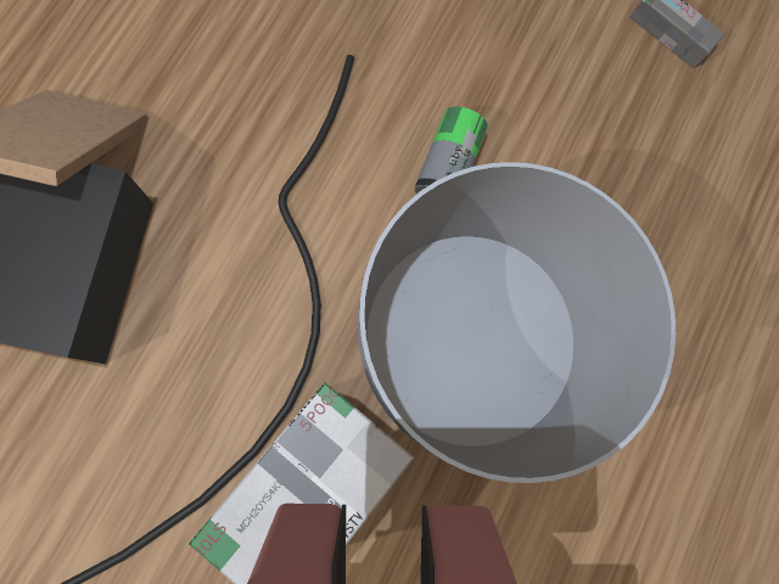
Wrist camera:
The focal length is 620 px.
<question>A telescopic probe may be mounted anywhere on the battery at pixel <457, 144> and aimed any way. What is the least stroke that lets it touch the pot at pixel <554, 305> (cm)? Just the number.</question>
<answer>1.1</answer>
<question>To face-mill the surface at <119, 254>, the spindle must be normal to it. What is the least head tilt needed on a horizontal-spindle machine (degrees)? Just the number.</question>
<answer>0</answer>
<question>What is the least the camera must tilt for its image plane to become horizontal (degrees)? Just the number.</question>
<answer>12</answer>
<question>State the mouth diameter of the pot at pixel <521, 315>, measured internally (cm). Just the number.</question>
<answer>12.8</answer>
